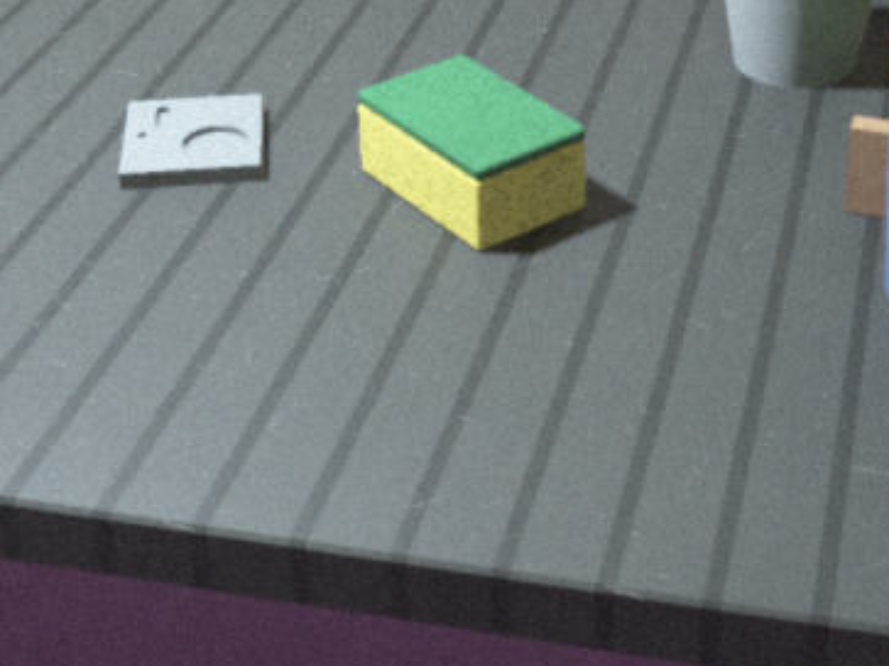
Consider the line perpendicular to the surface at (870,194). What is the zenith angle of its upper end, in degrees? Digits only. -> 90
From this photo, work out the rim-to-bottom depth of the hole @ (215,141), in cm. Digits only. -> 0.3
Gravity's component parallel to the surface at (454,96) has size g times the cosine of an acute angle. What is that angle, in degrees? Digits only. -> 90
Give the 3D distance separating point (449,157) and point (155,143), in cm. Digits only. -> 15.6
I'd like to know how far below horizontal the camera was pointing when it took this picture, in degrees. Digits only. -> 35
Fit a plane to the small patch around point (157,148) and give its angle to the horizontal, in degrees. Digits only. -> 0
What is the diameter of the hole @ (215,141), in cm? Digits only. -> 3.0
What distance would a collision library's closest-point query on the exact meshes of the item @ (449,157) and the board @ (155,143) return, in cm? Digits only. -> 4.5
